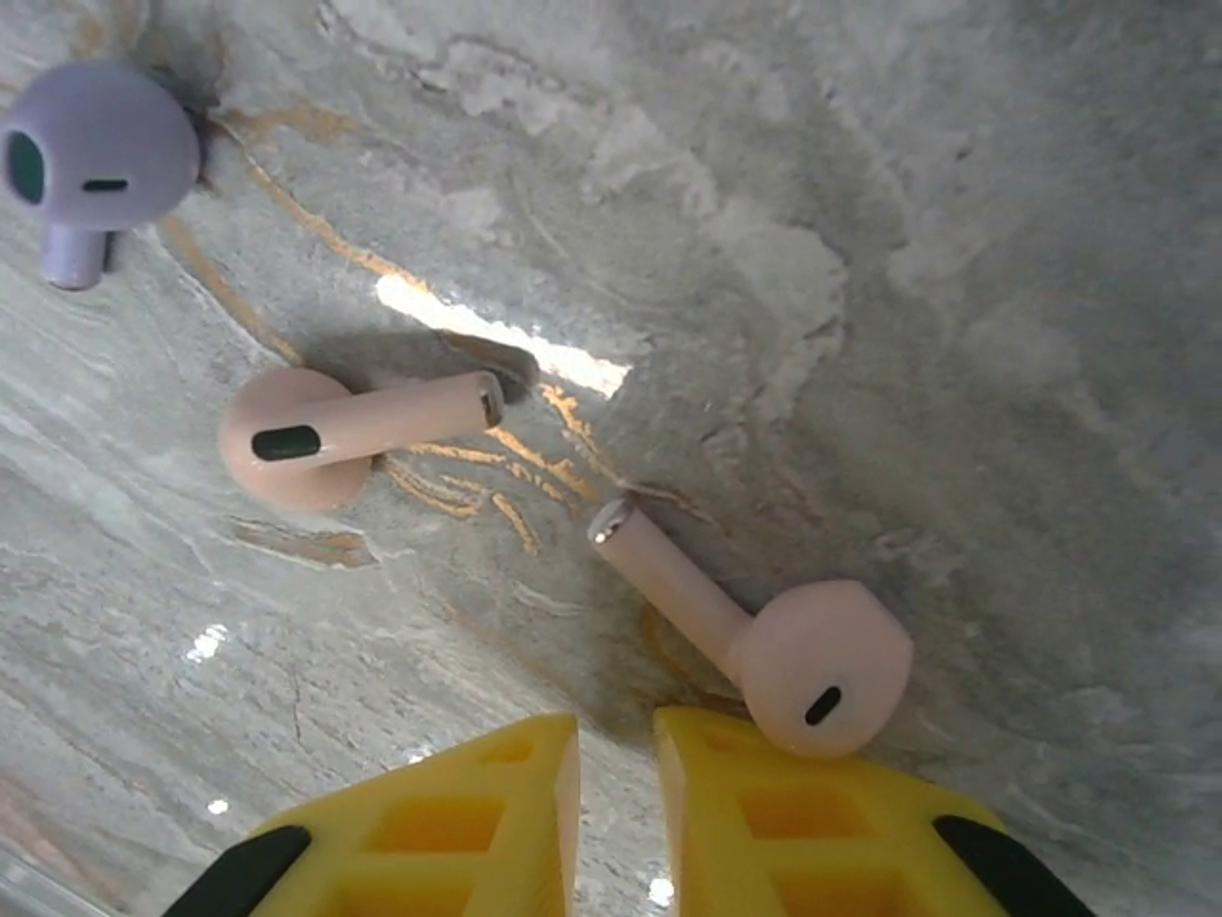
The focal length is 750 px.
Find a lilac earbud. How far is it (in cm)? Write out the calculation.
Pixel: (86, 163)
Edge pixels: (36, 209), (162, 86)
Size in pixels = √((162 - 36)² + (209 - 86)²) = 176 px
Physical size ≈ 1.6 cm
Depth = focal length · physical size / size in pixels = 750 · 1.6 / 176 = 6.8 cm
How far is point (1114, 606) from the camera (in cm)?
6.3
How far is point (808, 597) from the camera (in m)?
0.07
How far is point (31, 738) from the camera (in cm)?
17.9
